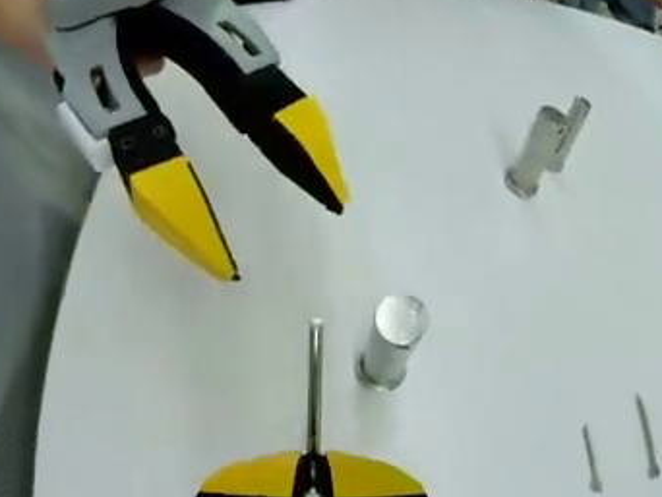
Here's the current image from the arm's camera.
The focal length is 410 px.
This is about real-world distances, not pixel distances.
what is distance between pixel (544, 53) and pixel (451, 420)
A rough figure will do. Reply in plain English.
=> The estimated distance from pixel (451, 420) to pixel (544, 53) is 41 cm.
Depth-wise, pixel (318, 234) or pixel (451, 420): which comes first? Reply in plain English.
=> The nearer to the camera, of pixel (318, 234) and pixel (451, 420), is pixel (451, 420).
Give an estimate of the distance between pixel (124, 337) and pixel (248, 188). A rough figure will do. Reply in plain English.
=> A string stretched from pixel (124, 337) to pixel (248, 188) would measure 12 cm.
